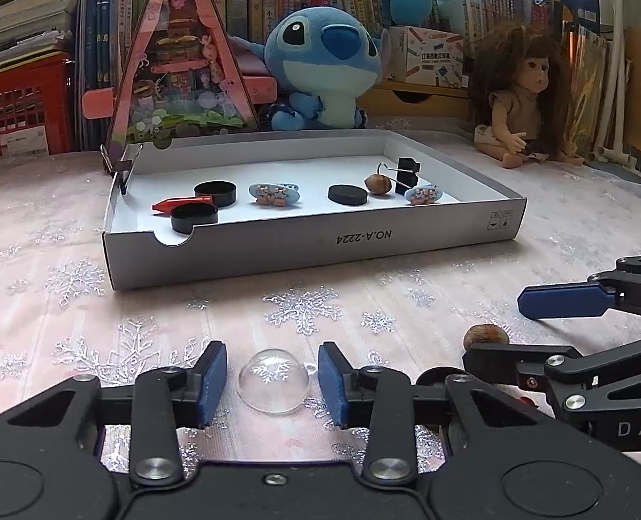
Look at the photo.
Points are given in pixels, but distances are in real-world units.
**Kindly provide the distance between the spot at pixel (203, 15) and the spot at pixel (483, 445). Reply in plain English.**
Around 428 mm.

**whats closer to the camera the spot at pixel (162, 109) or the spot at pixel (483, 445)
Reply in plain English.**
Going with the spot at pixel (483, 445).

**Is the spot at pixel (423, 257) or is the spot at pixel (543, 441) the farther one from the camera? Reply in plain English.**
I think the spot at pixel (423, 257).

